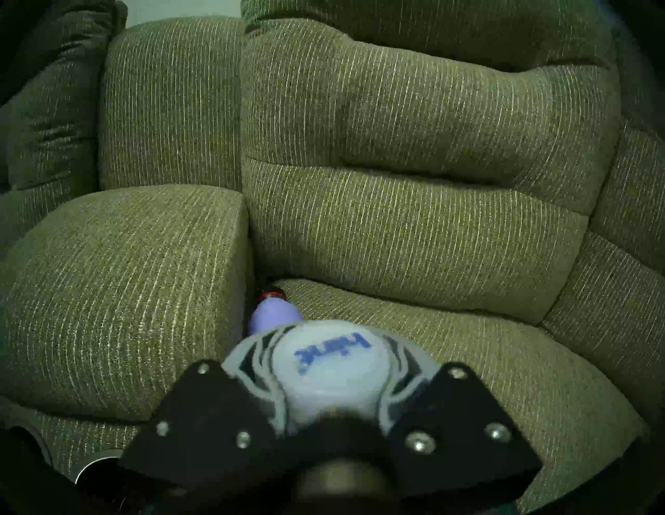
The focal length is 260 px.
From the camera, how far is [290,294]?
0.437 meters

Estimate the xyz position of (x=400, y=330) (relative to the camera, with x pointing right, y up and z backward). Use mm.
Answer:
(106, -114, -364)

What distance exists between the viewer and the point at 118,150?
414 mm

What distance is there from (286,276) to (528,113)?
0.475 meters

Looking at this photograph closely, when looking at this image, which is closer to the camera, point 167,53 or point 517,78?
point 517,78

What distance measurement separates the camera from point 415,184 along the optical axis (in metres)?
0.399

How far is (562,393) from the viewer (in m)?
0.290

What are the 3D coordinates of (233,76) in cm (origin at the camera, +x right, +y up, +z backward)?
(-18.3, 33.8, -44.3)

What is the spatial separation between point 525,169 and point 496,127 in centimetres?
7.5

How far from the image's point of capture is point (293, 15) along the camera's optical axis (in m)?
0.327

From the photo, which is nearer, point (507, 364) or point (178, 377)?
point (178, 377)

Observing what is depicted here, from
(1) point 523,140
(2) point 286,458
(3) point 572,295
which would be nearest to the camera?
(2) point 286,458

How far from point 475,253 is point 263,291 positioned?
322 mm

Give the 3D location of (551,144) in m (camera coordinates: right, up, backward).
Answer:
(0.316, 0.153, -0.301)

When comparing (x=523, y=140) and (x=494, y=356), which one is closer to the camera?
(x=523, y=140)

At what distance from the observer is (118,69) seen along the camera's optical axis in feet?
1.209

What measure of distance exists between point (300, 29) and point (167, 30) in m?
0.299

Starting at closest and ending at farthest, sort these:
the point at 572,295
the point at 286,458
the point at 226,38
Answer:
the point at 286,458 → the point at 572,295 → the point at 226,38

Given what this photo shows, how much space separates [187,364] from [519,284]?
46.2 centimetres

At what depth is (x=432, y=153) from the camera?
0.364 m

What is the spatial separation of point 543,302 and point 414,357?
47.6cm

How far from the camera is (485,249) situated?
0.367 meters

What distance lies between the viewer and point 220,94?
0.440 metres
